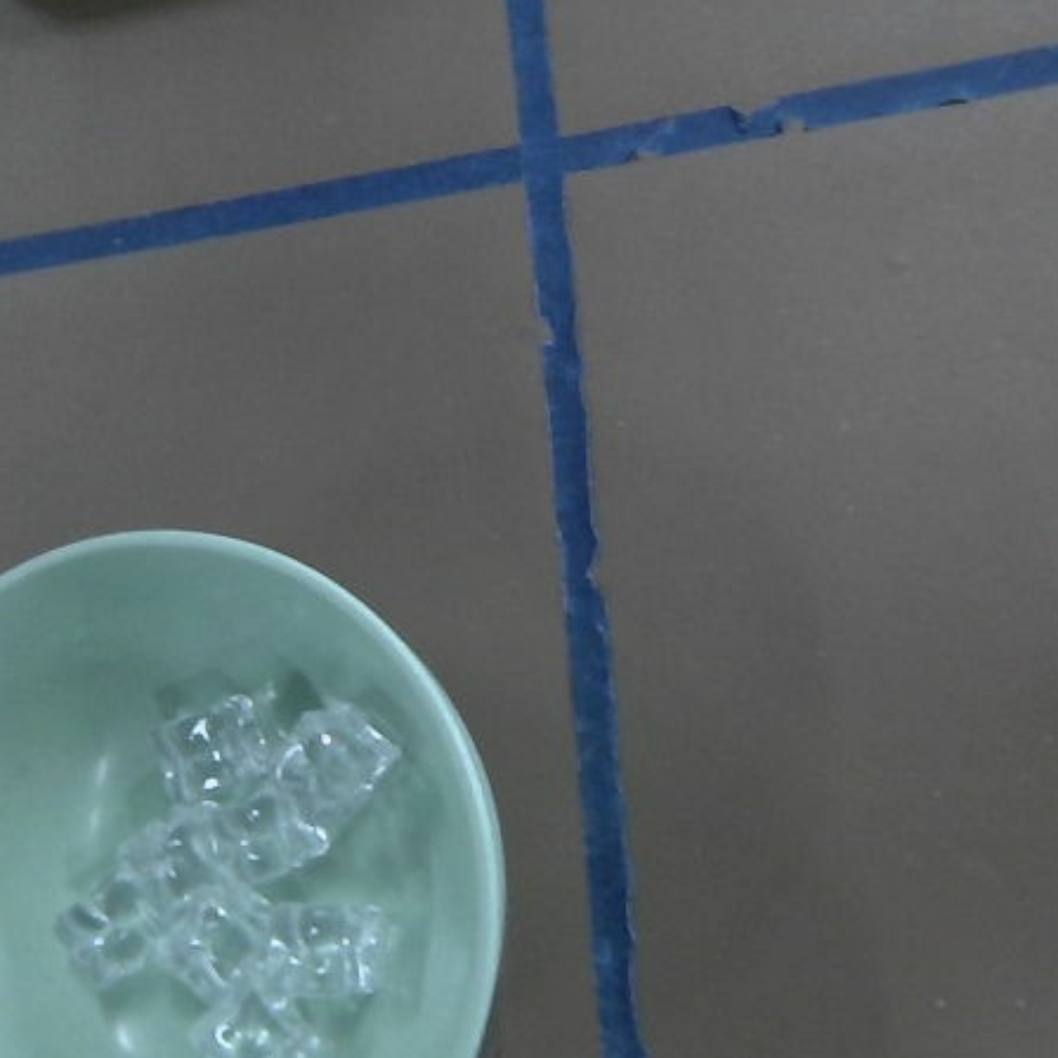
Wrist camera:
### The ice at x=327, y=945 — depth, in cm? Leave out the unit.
23.9

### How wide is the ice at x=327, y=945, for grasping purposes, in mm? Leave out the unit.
24

